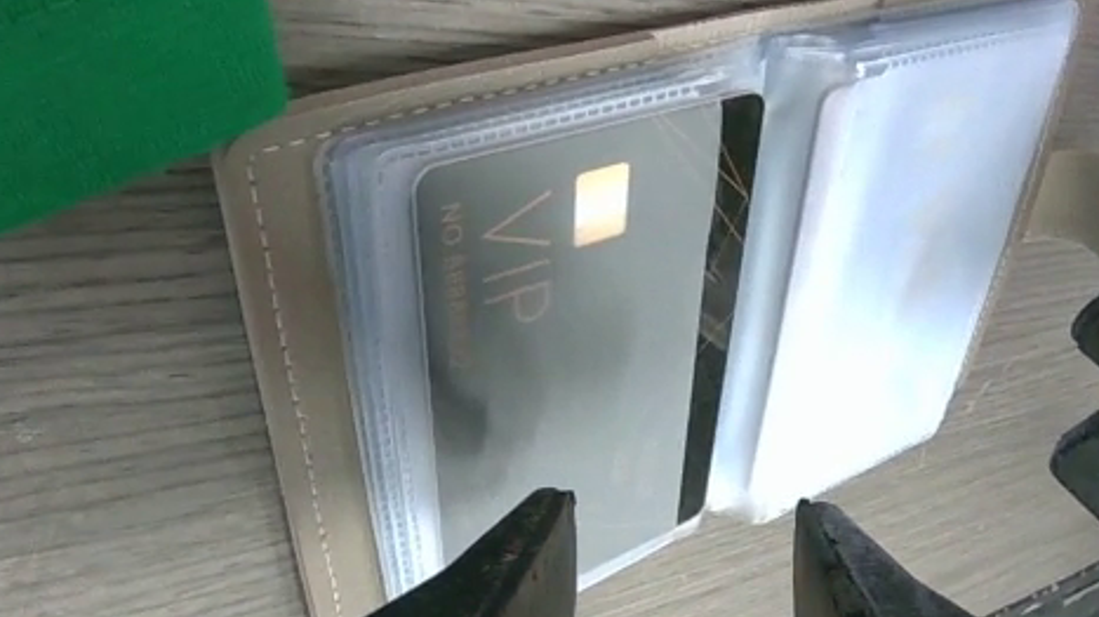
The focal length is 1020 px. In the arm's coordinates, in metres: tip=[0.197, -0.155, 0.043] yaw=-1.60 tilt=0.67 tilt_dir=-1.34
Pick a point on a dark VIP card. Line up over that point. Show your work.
Dark VIP card: pixel (558, 335)
Spot straight below the gripper: (600, 429)
Offset right in the picture ≈ -0.007 m
Offset up in the picture ≈ 0.022 m
Picture right, in the arm's axes = (cos(yaw), sin(yaw)) = (cos(-1.60), sin(-1.60)) = (-0.029, -1.000)
Picture up, in the arm's axes = (-sin(yaw), cos(yaw)) = (1.000, -0.029)
Move = offset right × picture right + offset up × picture up = -0.007 × (-0.029, -1.000) + 0.022 × (1.000, -0.029) = (0.022, 0.006) m
Target = tip + move = (0.197, -0.155) + (0.022, 0.006) = (0.219, -0.149) m
Length of the move = √(0.022² + 0.006²) = 0.023 m
Lined up to begin with (within 0.02 m)? 0.023 ≥ 0.02, so no
